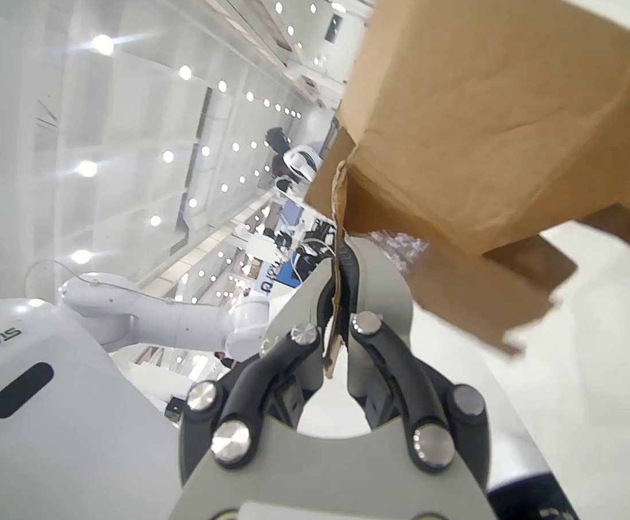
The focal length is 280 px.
<question>Depth of the spot at pixel 269,47 from the viewer? [centimetres] No need to be exact. Format: JSON</question>
<answer>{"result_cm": 611}</answer>
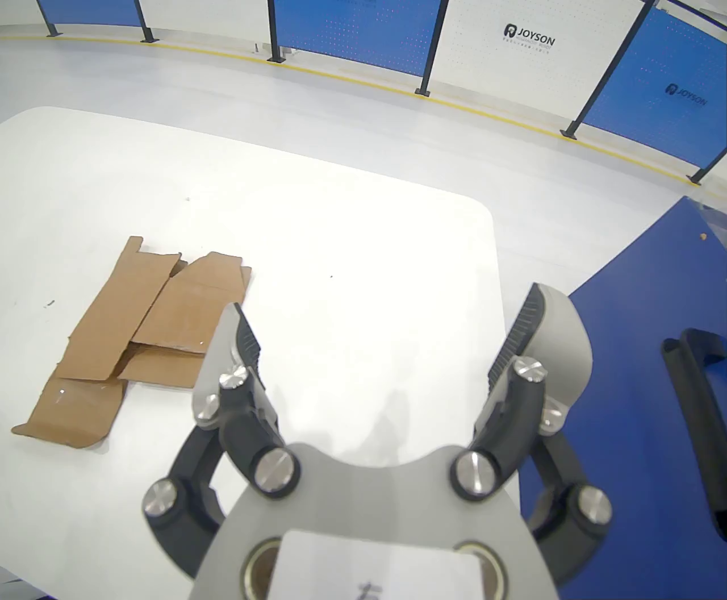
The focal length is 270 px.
<question>Depth of the spot at pixel 108,39 from the viewer? [centimetres] No need to be exact. Format: JSON</question>
<answer>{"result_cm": 270}</answer>
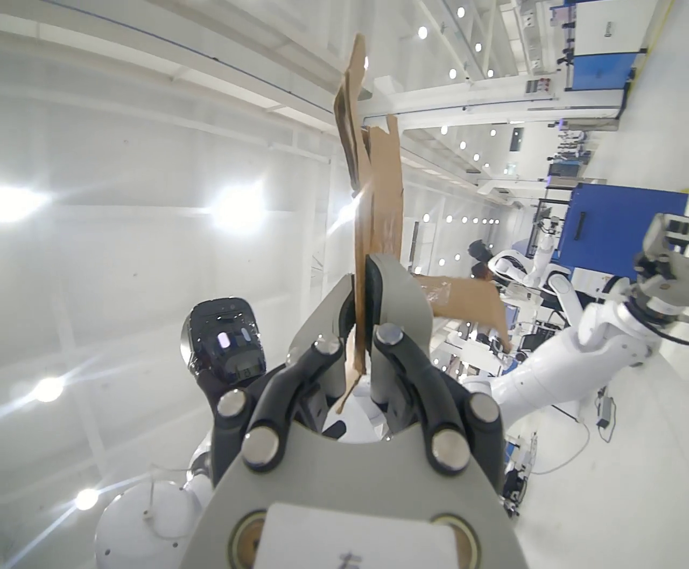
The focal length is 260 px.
<question>Depth of the spot at pixel 277,173 from the viewer? [centimetres] No need to be exact. Format: JSON</question>
<answer>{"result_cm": 448}</answer>
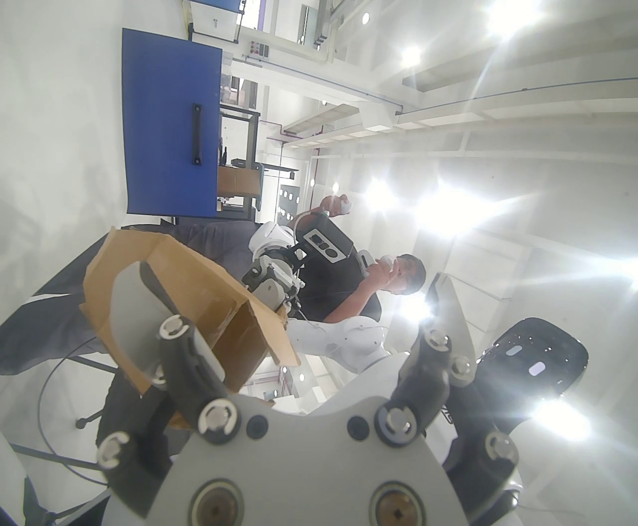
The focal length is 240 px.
<question>Depth of the spot at pixel 56,399 from the viewer? [centimetres] No need to be exact. Format: JSON</question>
<answer>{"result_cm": 113}</answer>
